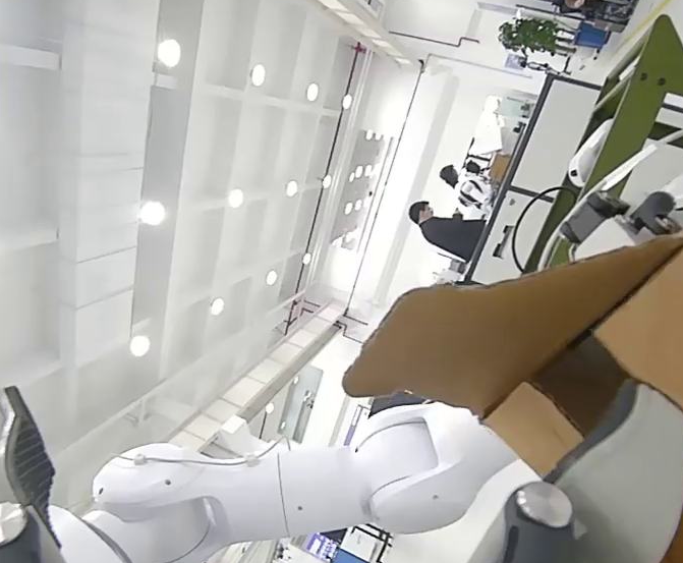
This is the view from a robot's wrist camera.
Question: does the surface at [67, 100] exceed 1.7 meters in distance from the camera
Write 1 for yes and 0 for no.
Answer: 1

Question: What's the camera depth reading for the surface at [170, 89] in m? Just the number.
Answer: 4.90

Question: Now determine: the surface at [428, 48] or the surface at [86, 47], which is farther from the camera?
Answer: surface at [428, 48]

